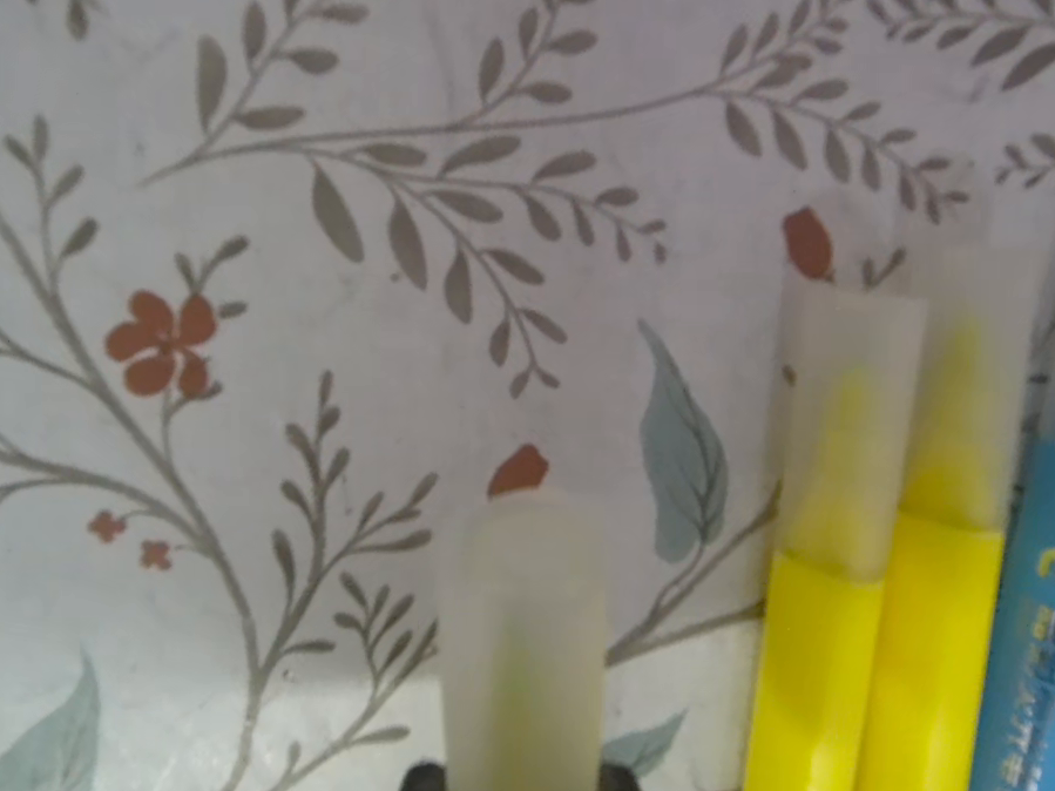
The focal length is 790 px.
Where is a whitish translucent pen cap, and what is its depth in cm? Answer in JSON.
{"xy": [824, 438], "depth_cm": 10.7}
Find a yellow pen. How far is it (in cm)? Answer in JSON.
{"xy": [847, 541], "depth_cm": 10.6}
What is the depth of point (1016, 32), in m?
0.110
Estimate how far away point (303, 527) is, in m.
0.105
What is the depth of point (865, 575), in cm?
10.6
